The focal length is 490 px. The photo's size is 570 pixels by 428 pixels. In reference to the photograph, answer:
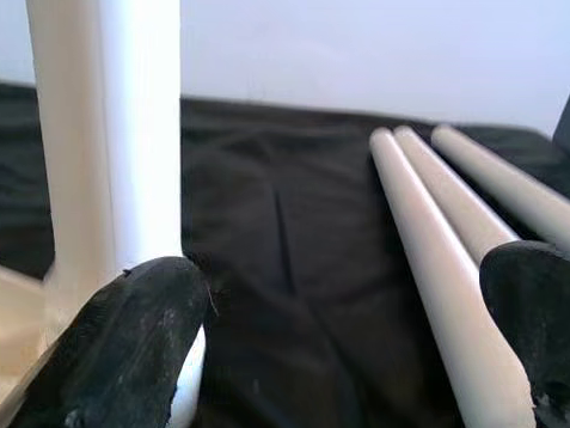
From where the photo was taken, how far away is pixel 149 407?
7.2 cm

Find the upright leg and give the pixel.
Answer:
(116, 101)

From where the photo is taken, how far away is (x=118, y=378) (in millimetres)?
65

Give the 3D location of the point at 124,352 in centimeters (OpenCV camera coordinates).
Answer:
(-2.2, 1.9, 6.7)

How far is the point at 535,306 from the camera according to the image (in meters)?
0.080

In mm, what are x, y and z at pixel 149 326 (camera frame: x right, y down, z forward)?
(-21, 17, 74)

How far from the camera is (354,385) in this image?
202mm

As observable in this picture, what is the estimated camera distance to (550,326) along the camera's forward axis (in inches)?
3.00

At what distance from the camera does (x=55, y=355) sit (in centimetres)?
6.4

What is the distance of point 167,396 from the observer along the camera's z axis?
0.080m

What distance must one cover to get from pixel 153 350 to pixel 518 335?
0.209ft

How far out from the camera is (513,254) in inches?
3.41
